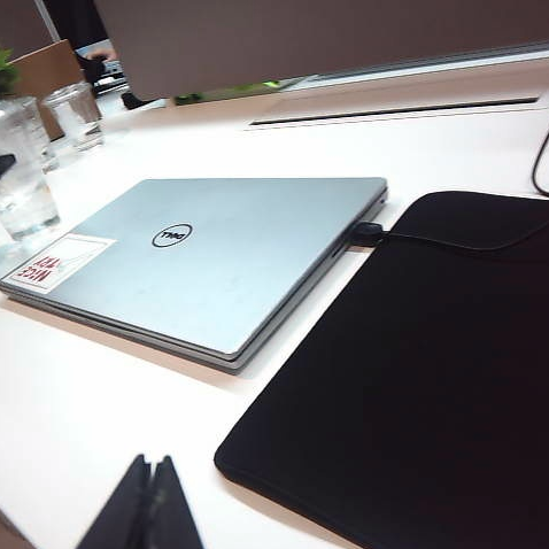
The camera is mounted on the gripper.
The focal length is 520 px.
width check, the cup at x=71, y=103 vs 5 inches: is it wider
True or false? false
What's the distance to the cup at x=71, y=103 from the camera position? 93.5 centimetres
